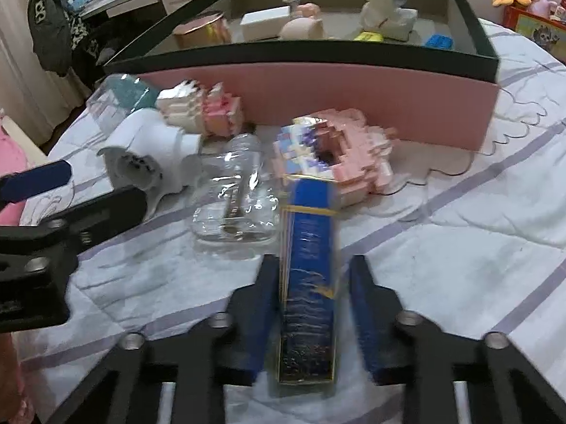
> How far does the camera sit from the pink brick model located at (342, 153)? I need it in mm.
140
> For the black-rimmed pink box located at (477, 47) and the long blue box located at (309, 269), whose distance to the camera is larger?
black-rimmed pink box
> I'm about to grab the long blue box located at (309, 269). How wide is it? I need it in mm.
21
